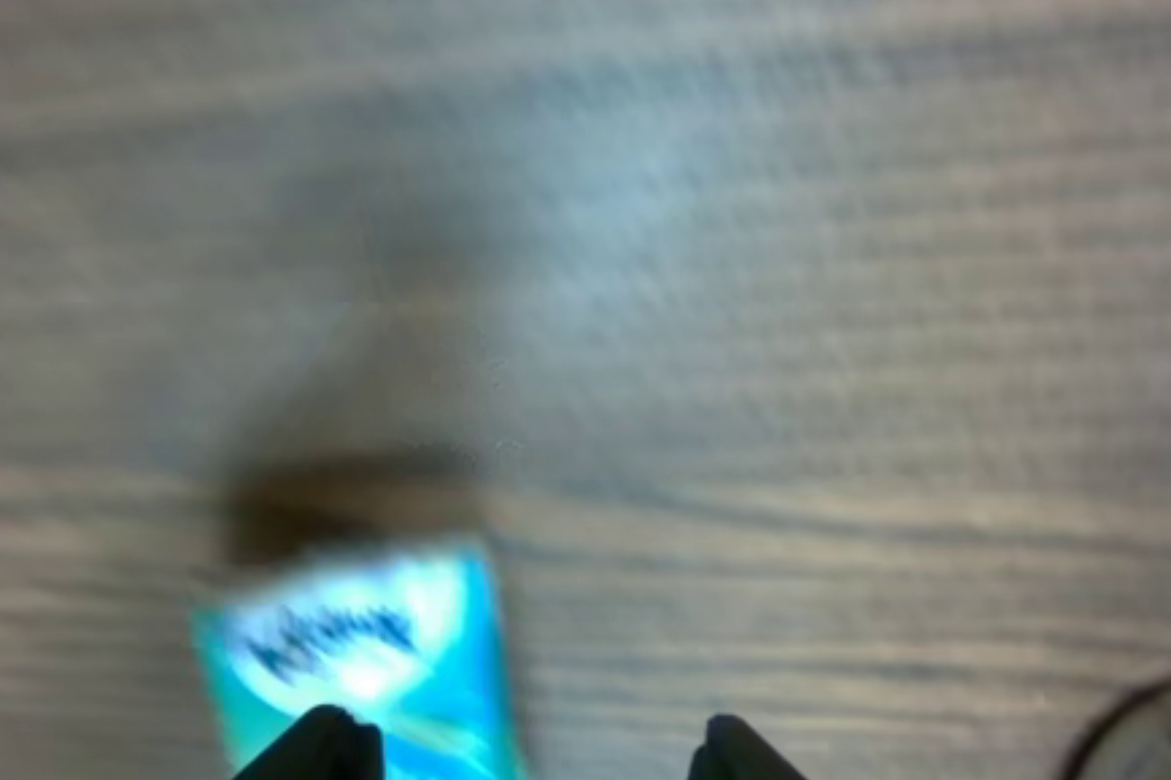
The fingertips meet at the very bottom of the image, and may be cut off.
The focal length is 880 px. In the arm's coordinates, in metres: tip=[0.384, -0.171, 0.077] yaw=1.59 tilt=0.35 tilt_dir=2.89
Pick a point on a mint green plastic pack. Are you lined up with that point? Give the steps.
Mint green plastic pack: pixel (368, 635)
Where the gripper would land: (487, 579)
Offset right in the image ≈ -0.022 m
Offset up in the image ≈ -0.009 m
Image right, in the arm's axes = (cos(yaw), sin(yaw)) = (cos(1.59), sin(1.59)) = (-0.019, 1.000)
Image up, in the arm's axes = (-sin(yaw), cos(yaw)) = (-1.000, -0.019)
Move = offset right × image right + offset up × image up = -0.022 × (-0.019, 1.000) + (-0.009) × (-1.000, -0.019) = (0.009, -0.022) m
New position = tip + move = (0.384, -0.171) + (0.009, -0.022) = (0.393, -0.193) m
Length of the move = √(0.009² + (-0.022)²) = 0.024 m
Lined up (within 0.02 m)? 0.024 ≥ 0.02, so no
